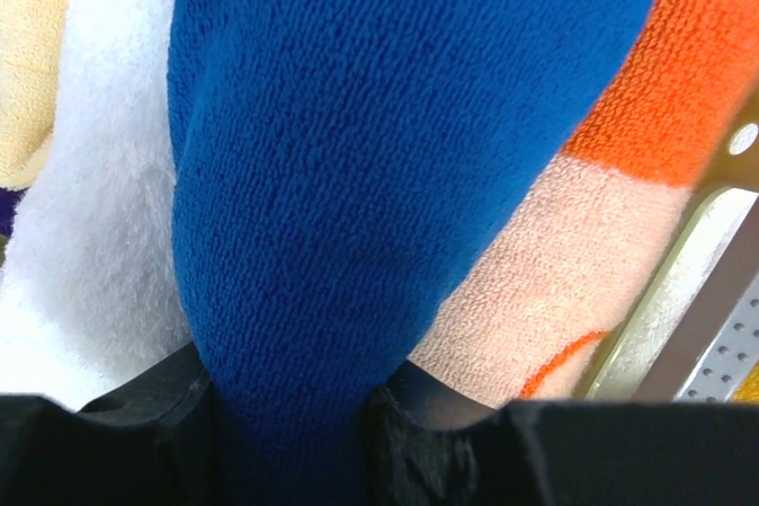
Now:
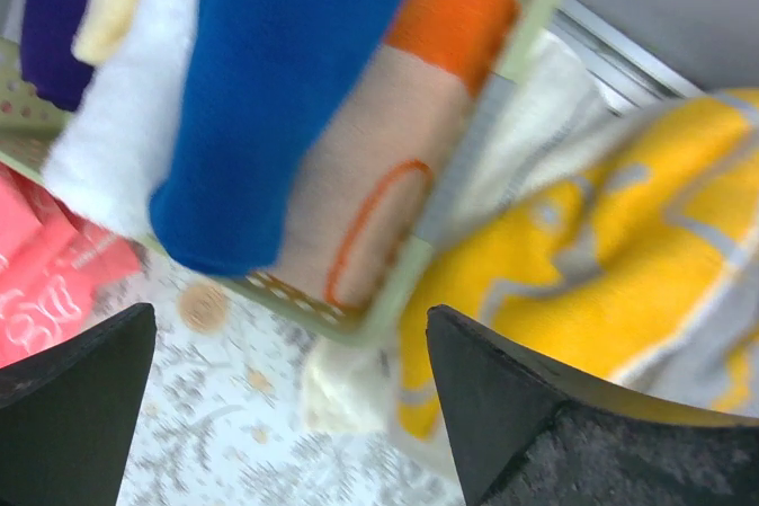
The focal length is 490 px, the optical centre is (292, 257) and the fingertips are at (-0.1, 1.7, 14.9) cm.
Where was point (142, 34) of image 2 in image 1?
[77, 153]
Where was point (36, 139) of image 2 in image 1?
out of view
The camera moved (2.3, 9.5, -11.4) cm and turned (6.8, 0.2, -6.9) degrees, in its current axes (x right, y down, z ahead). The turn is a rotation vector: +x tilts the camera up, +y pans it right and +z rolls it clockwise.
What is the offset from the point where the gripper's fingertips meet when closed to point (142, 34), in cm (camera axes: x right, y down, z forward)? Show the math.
Match in image 1: (77, 153)
Lens distortion: small
Without the rotation = (77, 153) rotated by (-6.8, -0.2, 6.9) degrees = (90, 188)
Shift in y = 188 - 34 = 154 px
Pixels from centre = 188 - 257 = -69 px
Depth = (focal length × move down - pixels from centre × move ahead) / shift = (490 × 9.5 - (-69) × (-11.4)) / 154 = (4655 - 786.6) / 154 = 3868.4 / 154 = 25.1 cm
Right of the camera = (x - centre x) × depth / focal length = (142 - 292) × 25.1 / 490 = -7.7 cm
Down from the camera = (y - centre y) × depth / focal length = (34 - 257) × 25.1 / 490 = -11.4 cm
From the fingertips = (right, down, depth) - fingertips = (-7.7, -11.4, 25.1) - (-0.1, 1.7, 14.9) = (-7.6, -13.1, 10.2) cm
Is that point where the fingertips would close? no
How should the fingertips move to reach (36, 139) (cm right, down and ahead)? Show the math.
Match in image 1: out of view, so can't triangulate
Depth ≈ 32.5 cm
Right of the camera ≈ -17.2 cm
Down from the camera ≈ -7.9 cm
From the fingertips = (right, down, depth) - fingertips = (-17.2, -7.9, 32.5) - (-0.1, 1.7, 14.9) = (-17.1, -9.6, 17.6) cm
Is that point where the fingertips would close? no
